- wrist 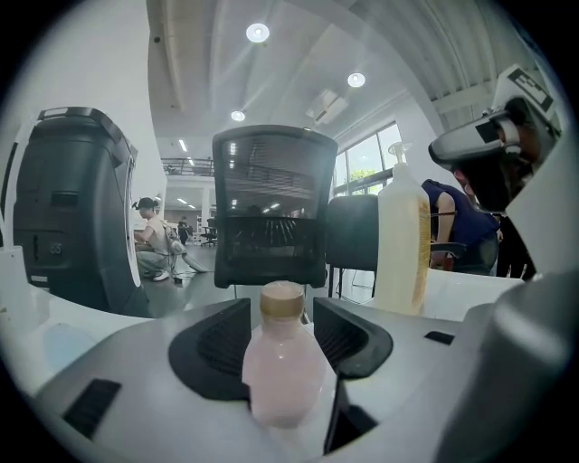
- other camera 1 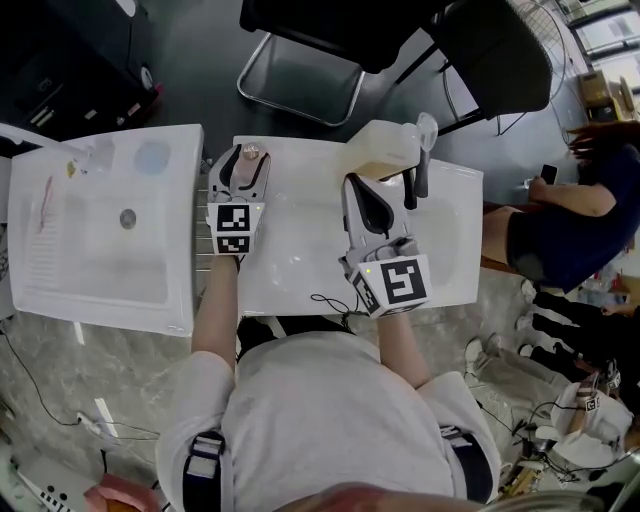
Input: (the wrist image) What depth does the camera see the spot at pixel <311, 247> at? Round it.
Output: 58 cm
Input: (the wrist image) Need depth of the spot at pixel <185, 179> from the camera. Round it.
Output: 452 cm
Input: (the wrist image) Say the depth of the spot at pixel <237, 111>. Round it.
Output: 382 cm
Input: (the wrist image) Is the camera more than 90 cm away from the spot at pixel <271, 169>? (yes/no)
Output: no
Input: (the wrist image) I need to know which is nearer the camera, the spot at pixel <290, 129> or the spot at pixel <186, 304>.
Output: the spot at pixel <290, 129>
